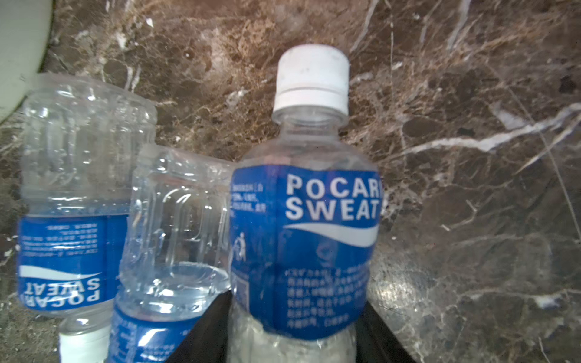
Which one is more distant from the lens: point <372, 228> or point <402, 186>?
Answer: The more distant is point <402, 186>.
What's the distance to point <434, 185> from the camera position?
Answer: Roughly 12.3 centimetres from the viewpoint.
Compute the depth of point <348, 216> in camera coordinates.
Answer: Roughly 6.2 centimetres.
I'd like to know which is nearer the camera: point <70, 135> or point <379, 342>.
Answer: Closer: point <379, 342>
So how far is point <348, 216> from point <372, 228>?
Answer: Straight line: 1.2 centimetres.
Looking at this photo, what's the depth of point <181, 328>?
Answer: Approximately 9.3 centimetres.
